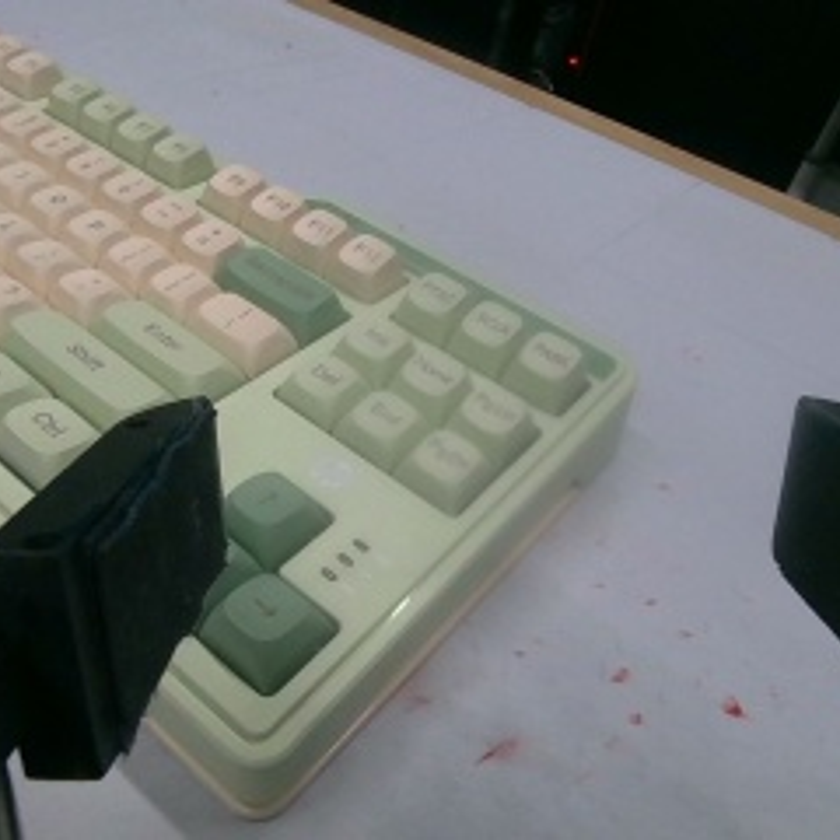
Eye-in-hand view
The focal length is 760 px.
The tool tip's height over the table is 7.7 cm.
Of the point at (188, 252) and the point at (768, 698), the point at (188, 252) is higher.
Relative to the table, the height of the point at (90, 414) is 2.6 cm.
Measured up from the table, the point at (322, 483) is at 2.5 cm.
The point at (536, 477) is 2.6 cm above the table.
